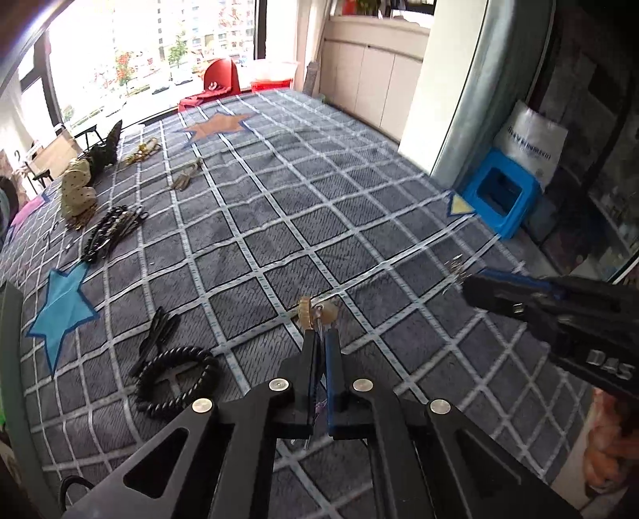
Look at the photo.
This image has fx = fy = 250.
what is distance between the spot at (501, 338) and the small bronze clip near (186, 178)
[millimetres] No need to be exact.
Answer: 346 millimetres
Under 120 millimetres from the camera, the small bronze clip near (186, 178)?
Answer: no
How far does the spot at (501, 338) lie from the point of view of this shot? [millimetres] No need to be exact.
Answer: 156 millimetres
Judging from the image, how far is the spot at (319, 416) from the spot at (140, 135)? [millimetres] No need to be exact.
Answer: 522 millimetres
Estimate depth: the spot at (319, 416). [millimetres] No need to be exact.
Answer: 123 millimetres
Tell me the distance from the viewpoint to the spot at (346, 394). [millimetres] No need to be exact.
Answer: 77 millimetres
Distance from camera: which is greater, the spot at (234, 418) or the spot at (140, 135)?
Answer: the spot at (140, 135)
Say the depth of the spot at (461, 114). [millimetres] No need to be exact.
Answer: 719 millimetres
